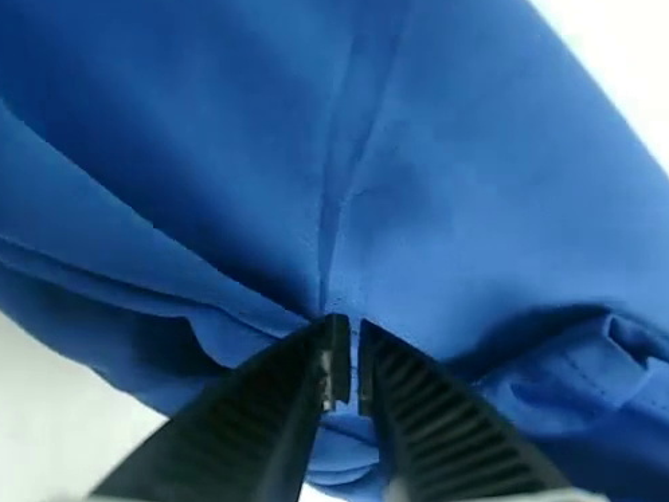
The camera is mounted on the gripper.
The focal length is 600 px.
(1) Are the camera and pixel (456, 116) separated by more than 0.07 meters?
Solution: yes
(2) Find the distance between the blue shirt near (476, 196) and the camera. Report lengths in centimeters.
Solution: 13.2 centimeters
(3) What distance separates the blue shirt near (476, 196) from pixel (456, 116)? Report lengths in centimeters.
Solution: 1.8 centimeters
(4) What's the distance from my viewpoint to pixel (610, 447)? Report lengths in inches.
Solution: 5.6 inches
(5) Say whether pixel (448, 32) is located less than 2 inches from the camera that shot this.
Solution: no
